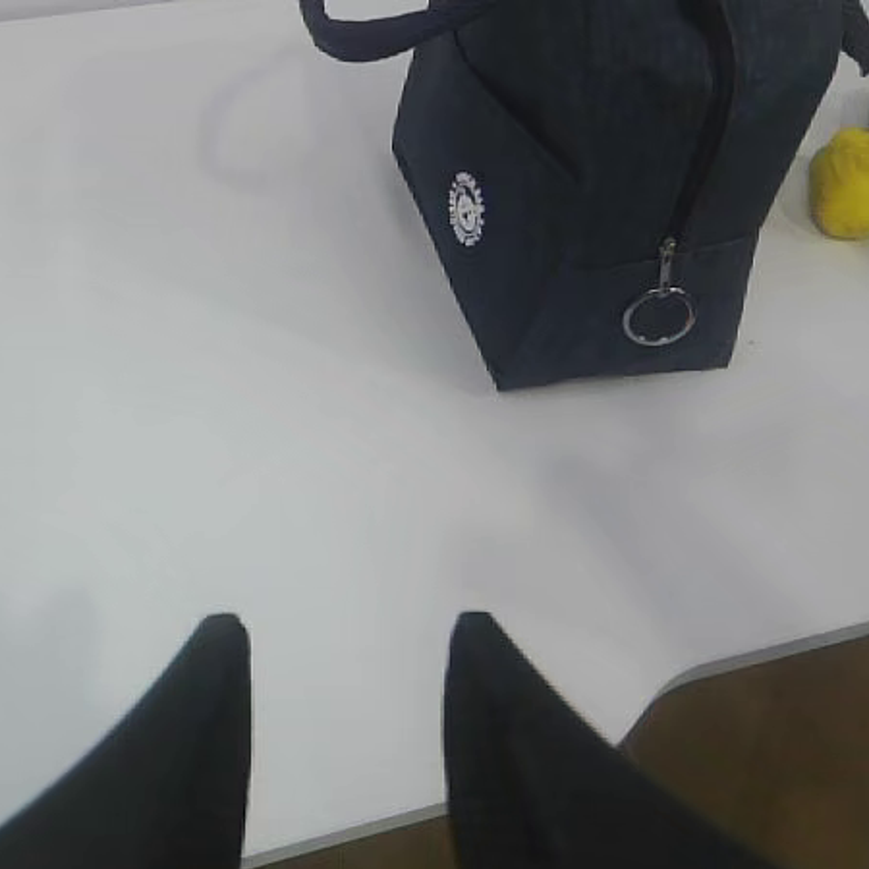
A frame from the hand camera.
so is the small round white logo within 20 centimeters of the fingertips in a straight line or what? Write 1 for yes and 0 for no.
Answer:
0
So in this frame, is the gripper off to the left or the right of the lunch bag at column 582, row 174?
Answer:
Left.
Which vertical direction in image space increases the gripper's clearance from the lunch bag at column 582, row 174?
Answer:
Down.
